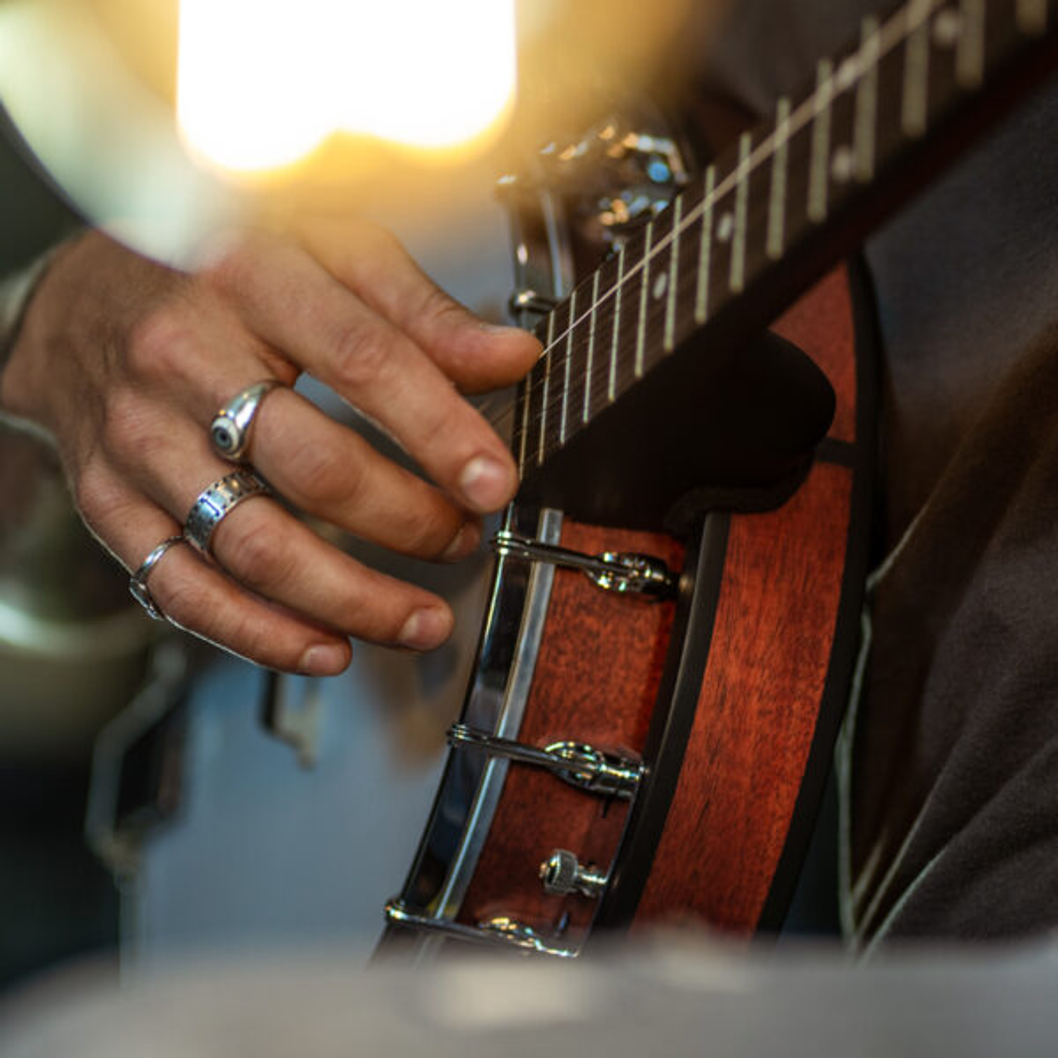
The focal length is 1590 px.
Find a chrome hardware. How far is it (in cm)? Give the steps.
Pixel: (559, 760)
Edge pixels: (448, 732), (639, 782)
Size in pixels = √((639 - 448)² + (782 - 732)²) = 197 px
Actual size ≈ 5.6 cm
Depth = focal length · actual size / size in pixels = 1590 · 5.6 / 197 = 45.2 cm
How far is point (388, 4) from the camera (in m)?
0.514
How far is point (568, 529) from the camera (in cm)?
46.5
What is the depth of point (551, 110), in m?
0.560
